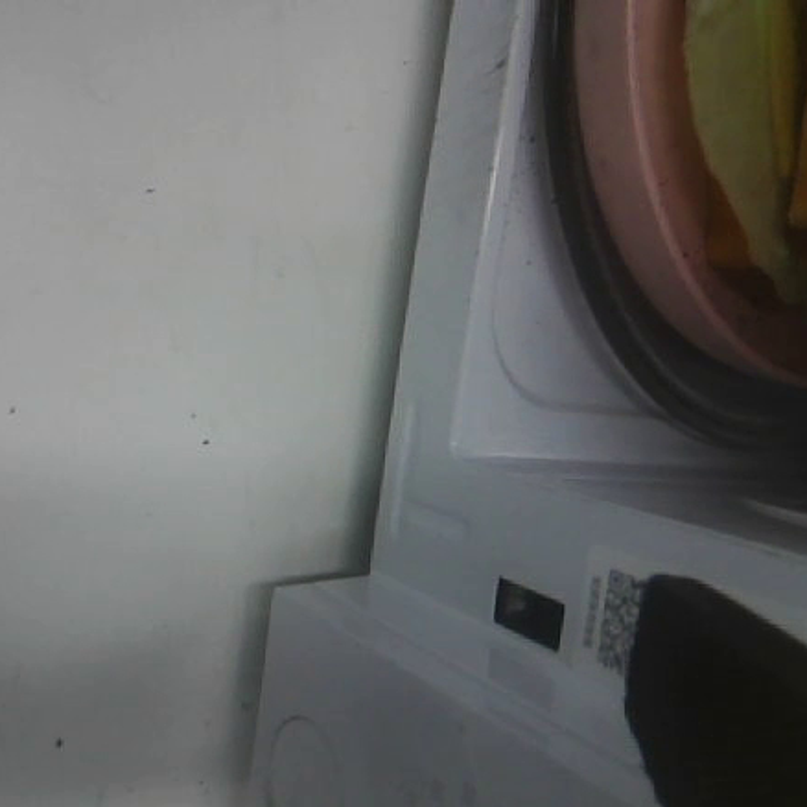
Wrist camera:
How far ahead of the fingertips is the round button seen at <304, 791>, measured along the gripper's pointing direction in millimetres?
Approx. 97 mm.
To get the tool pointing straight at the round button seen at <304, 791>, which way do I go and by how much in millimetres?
Right by 7 mm, then down by 117 mm.
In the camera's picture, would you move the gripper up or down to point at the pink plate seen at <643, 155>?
Up.
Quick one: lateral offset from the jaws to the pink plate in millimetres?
Right by 98 mm.
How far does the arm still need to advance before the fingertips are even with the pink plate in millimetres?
Approx. 149 mm.
